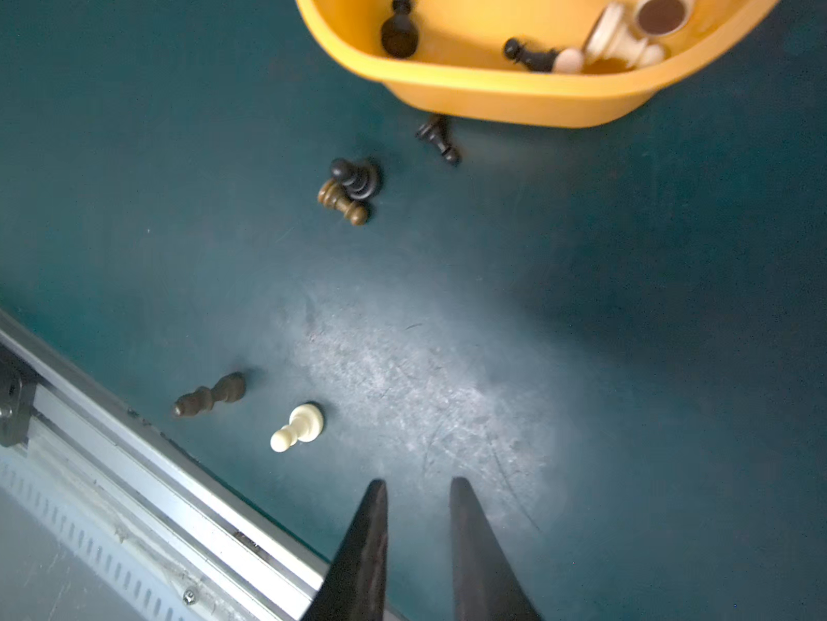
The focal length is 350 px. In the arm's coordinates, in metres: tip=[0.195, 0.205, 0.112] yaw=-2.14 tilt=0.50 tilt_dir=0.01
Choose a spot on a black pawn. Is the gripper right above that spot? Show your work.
Black pawn: pixel (358, 177)
Going straight down, the gripper lands at: (462, 393)
Offset right in the picture: about -0.055 m
Offset up in the picture: about 0.111 m
Picture right, in the arm's axes = (cos(yaw), sin(yaw)) = (cos(-2.14), sin(-2.14)) = (-0.539, -0.842)
Picture up, in the arm's axes = (-sin(yaw), cos(yaw)) = (0.842, -0.539)
Move = offset right * picture right + offset up * picture up = -0.055 * (-0.539, -0.842) + 0.111 * (0.842, -0.539) = (0.123, -0.014) m
Goal = tip + move = (0.195, 0.205) + (0.123, -0.014) = (0.318, 0.191) m
Length of the move = sqrt(0.123^2 + (-0.014)^2) = 0.124 m
Lined up (within 0.02 m)? 0.124 >= 0.02, so no
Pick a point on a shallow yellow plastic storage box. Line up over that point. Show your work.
Shallow yellow plastic storage box: pixel (458, 78)
Going straight down, the gripper lands at: (462, 393)
Offset right in the picture: about 0.006 m
Offset up in the picture: about 0.122 m
Picture right, in the arm's axes = (cos(yaw), sin(yaw)) = (cos(-2.14), sin(-2.14)) = (-0.539, -0.842)
Picture up, in the arm's axes = (-sin(yaw), cos(yaw)) = (0.842, -0.539)
Move = offset right * picture right + offset up * picture up = 0.006 * (-0.539, -0.842) + 0.122 * (0.842, -0.539) = (0.099, -0.071) m
Goal = tip + move = (0.195, 0.205) + (0.099, -0.071) = (0.294, 0.134) m
Length of the move = sqrt(0.099^2 + (-0.071)^2) = 0.122 m
Lined up before the move (within 0.02 m)? 0.122 >= 0.02, so no
